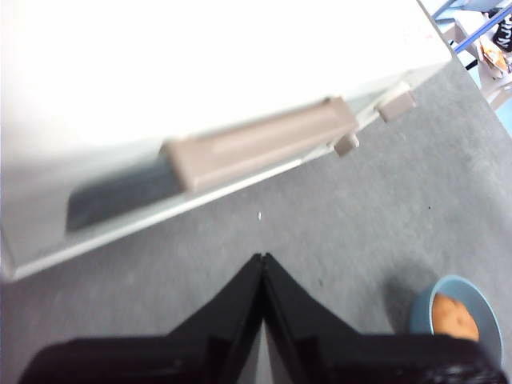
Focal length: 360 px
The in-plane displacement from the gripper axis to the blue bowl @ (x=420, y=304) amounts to 180 mm to the right and 195 mm down.
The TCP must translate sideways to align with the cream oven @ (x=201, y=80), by 32 mm to the left.
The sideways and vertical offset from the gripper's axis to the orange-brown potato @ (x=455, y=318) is 215 mm to the right and 203 mm down.
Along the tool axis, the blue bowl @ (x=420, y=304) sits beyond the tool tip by 241 mm.
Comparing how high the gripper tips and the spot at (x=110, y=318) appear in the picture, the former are higher.
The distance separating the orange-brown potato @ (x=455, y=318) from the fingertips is 374 mm.
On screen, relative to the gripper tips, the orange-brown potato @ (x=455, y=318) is lower.
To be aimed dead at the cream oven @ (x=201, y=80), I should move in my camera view up.
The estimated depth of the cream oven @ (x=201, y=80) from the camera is 184 mm.
